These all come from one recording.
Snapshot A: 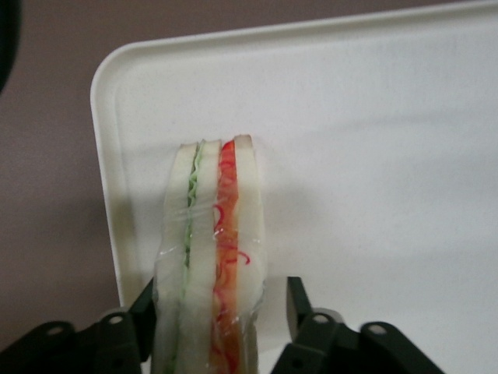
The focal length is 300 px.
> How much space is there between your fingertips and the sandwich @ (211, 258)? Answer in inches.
1.3 inches
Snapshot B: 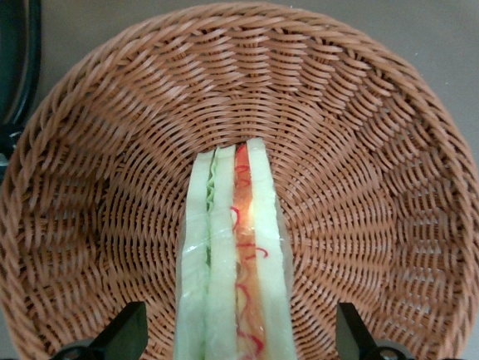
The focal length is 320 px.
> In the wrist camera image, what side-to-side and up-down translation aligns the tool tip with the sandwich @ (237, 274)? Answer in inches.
0.1 inches left; 0.9 inches up
